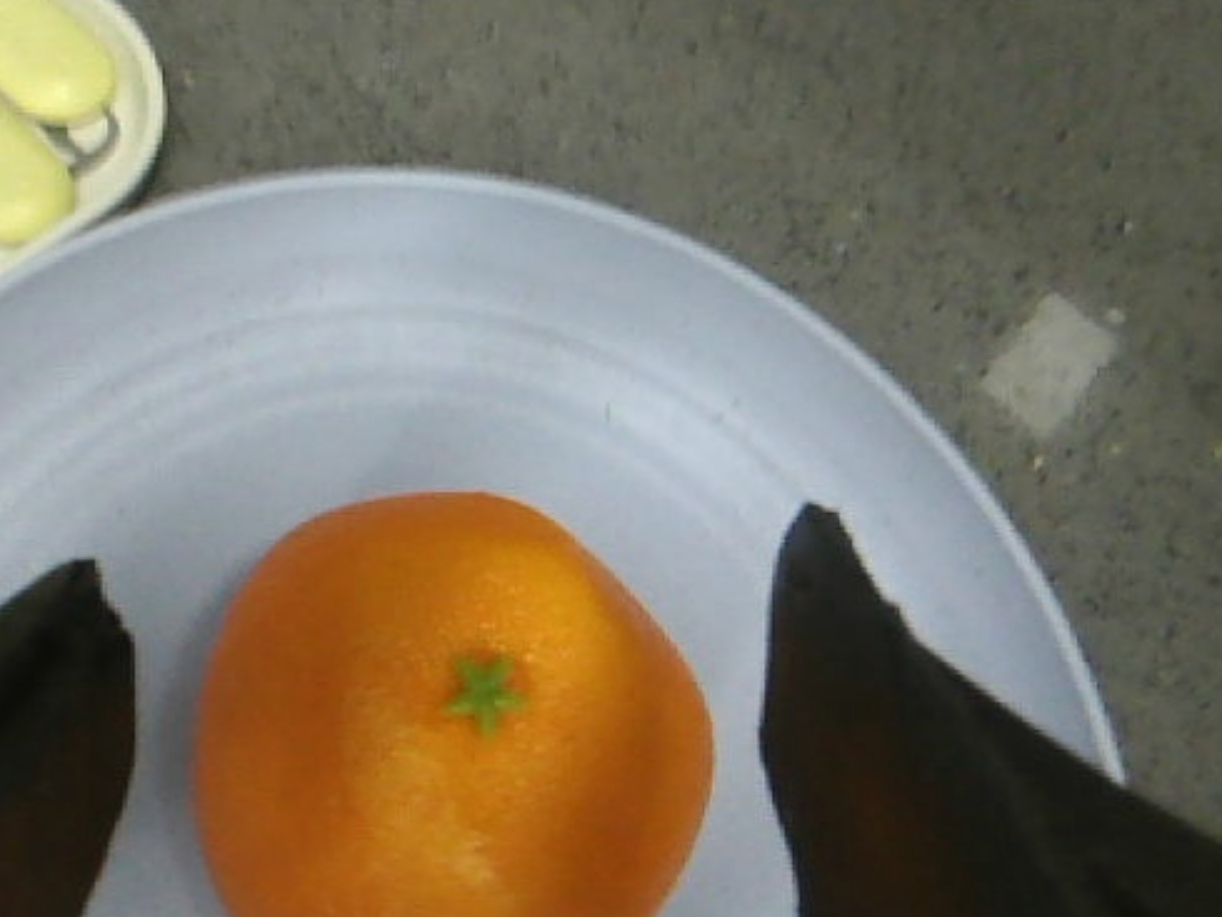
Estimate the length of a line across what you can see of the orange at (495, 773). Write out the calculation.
Actual size ≈ 7.3 cm
Edges: (209, 668), (694, 847)
Size in the image = √((694 - 209)² + (847 - 668)²) = 517 px
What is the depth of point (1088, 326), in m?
0.277
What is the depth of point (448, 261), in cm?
23.1
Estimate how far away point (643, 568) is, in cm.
23.1
